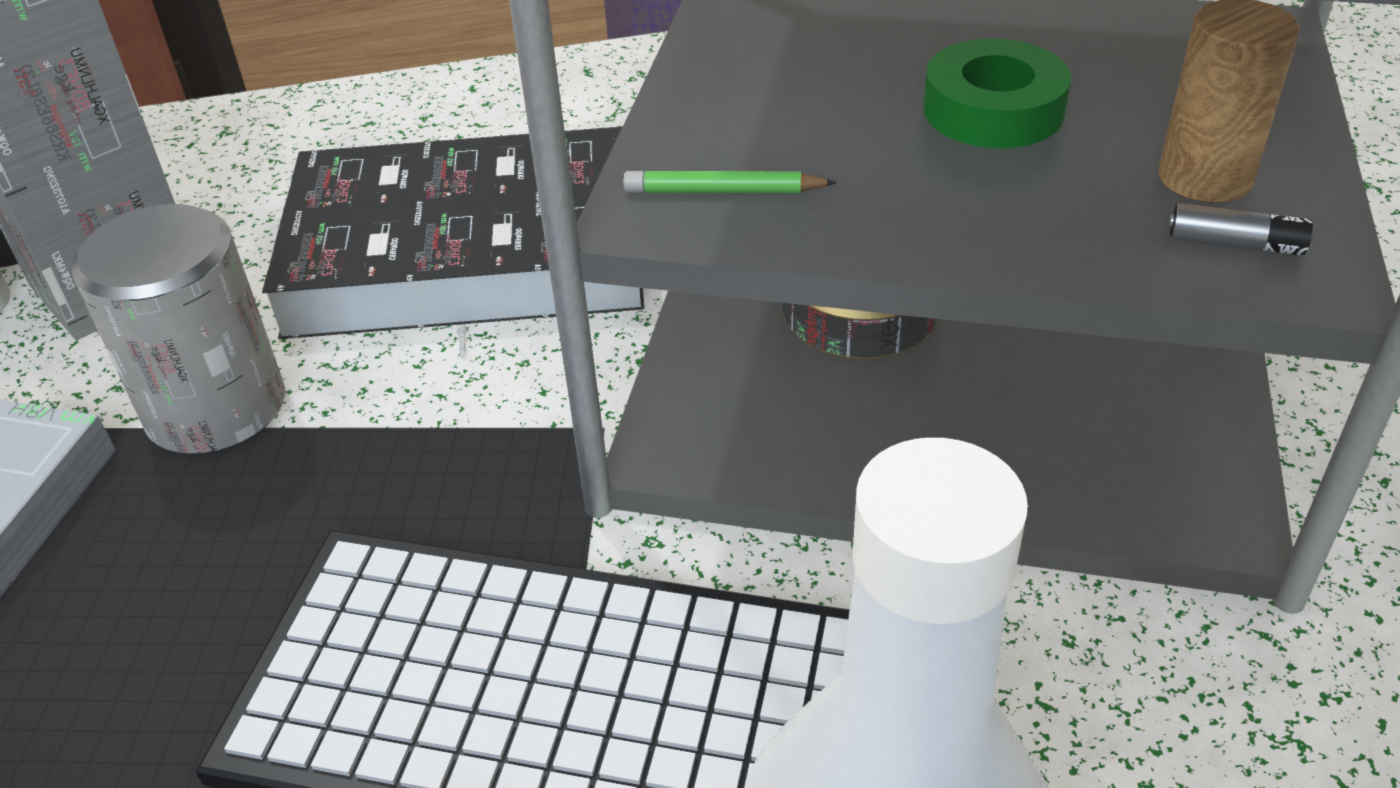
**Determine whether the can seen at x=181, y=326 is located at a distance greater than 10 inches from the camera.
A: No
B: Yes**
B

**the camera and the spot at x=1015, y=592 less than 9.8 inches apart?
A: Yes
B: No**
B

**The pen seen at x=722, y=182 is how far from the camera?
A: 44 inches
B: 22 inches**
B

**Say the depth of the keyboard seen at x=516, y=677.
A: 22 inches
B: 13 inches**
A

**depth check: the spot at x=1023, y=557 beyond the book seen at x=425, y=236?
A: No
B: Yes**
A

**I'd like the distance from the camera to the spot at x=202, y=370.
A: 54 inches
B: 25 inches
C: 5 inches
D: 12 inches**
B

